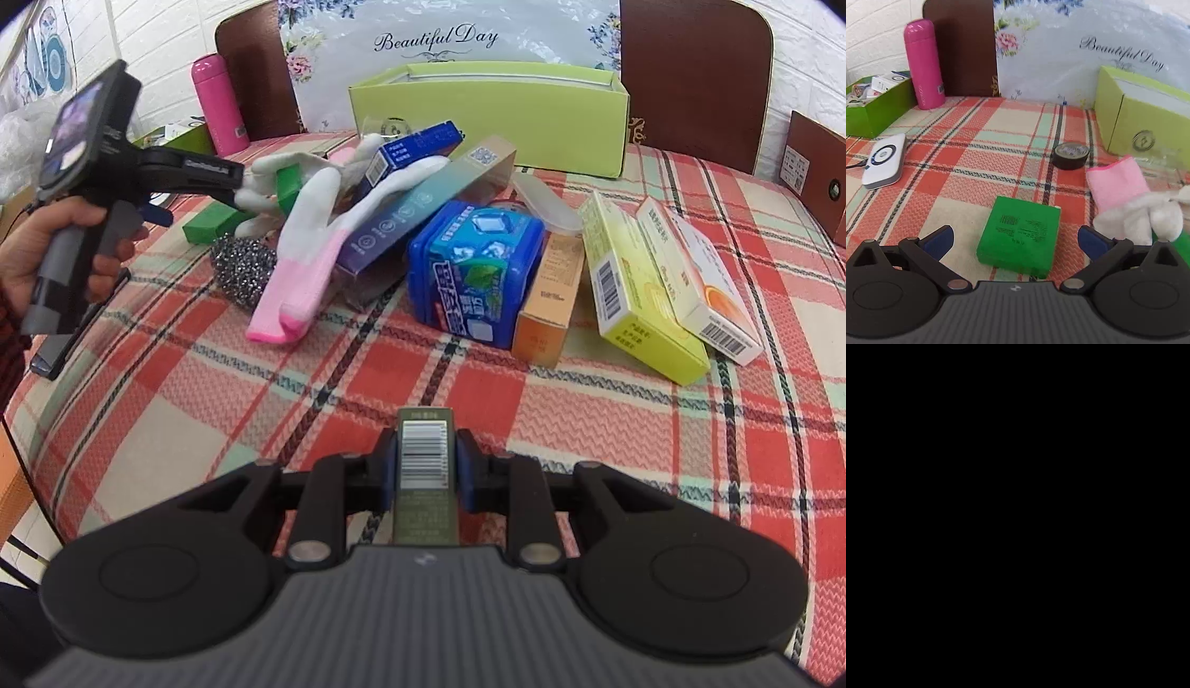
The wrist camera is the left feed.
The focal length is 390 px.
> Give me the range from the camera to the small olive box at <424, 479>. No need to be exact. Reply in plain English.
5 inches, roughly.
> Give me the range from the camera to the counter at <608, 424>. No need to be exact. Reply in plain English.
7 inches, roughly.
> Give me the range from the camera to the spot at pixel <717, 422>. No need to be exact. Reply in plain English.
6 inches, roughly.
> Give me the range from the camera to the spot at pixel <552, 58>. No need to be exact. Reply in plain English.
15 inches, roughly.
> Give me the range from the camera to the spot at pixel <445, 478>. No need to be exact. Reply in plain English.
5 inches, roughly.
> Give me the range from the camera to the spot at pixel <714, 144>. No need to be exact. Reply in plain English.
14 inches, roughly.
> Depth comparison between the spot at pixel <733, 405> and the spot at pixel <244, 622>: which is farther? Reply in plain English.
I'd go with the spot at pixel <733, 405>.
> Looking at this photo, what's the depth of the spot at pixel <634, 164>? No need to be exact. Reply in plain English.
14 inches.
